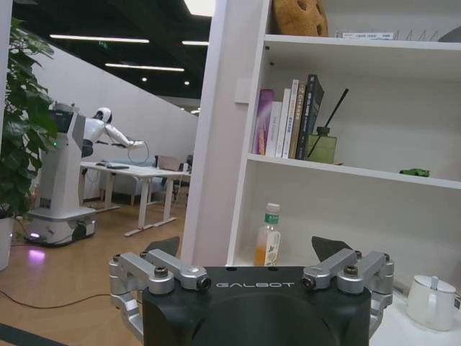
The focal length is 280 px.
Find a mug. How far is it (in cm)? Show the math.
Location: (429, 303)
Edge pixels: (427, 327), (434, 276)
Size in the image = √((434 - 427)² + (327 - 276)²) = 51 px
Actual size ≈ 11.5 cm
Depth = focal length × actual size / size in the image = 280 × 11.5 / 51 = 63.1 cm
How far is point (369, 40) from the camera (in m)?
0.749
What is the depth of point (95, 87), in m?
4.385
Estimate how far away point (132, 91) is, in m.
5.172
